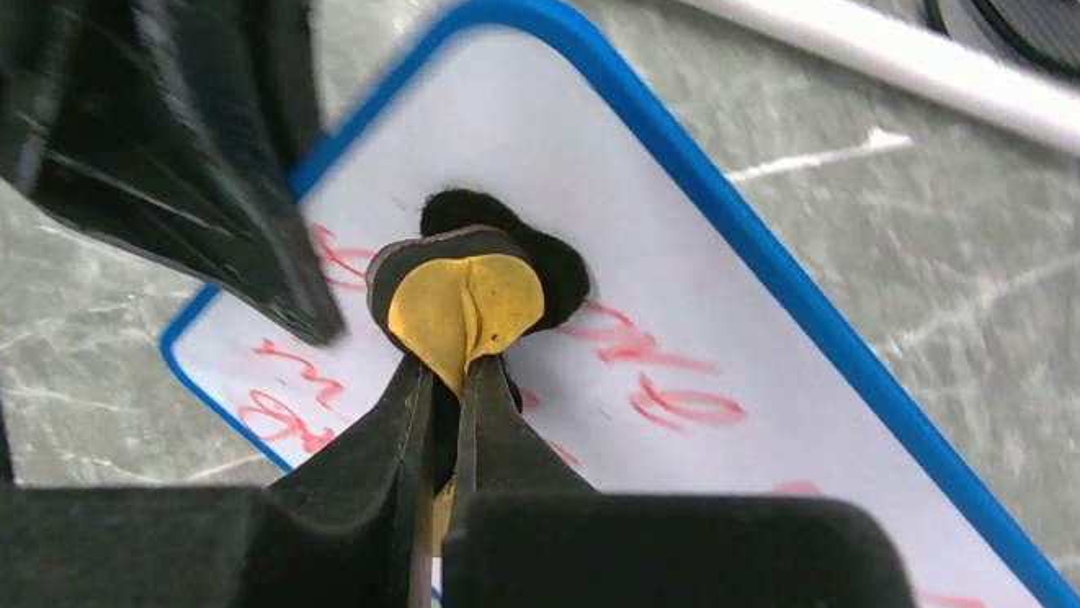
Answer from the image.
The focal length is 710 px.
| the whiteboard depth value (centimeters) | 14.8 |
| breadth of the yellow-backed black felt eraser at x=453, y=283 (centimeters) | 3.0 |
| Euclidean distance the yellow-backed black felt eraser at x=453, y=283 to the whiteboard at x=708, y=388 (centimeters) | 6.0 |
